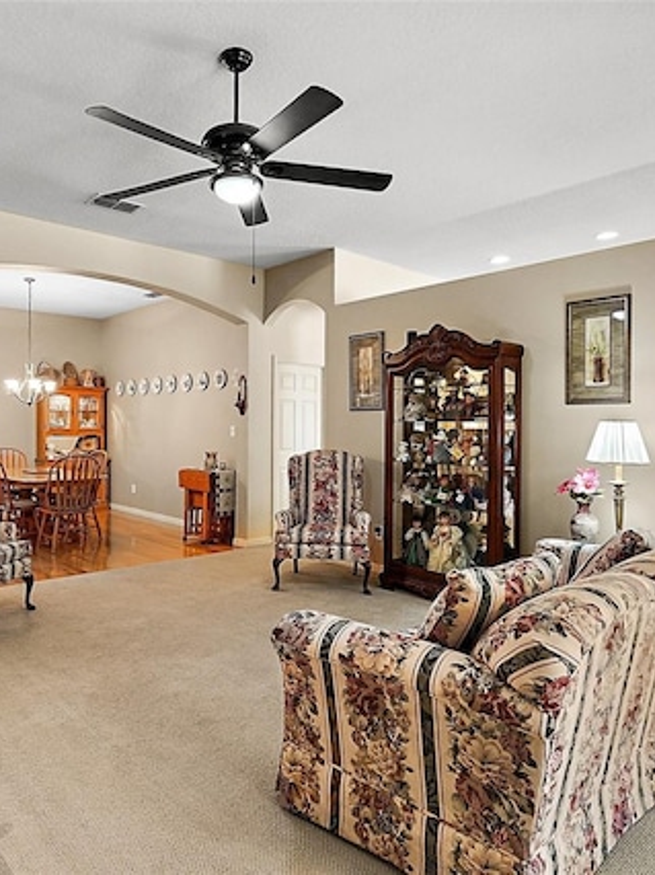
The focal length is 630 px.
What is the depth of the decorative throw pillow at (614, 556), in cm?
237.7
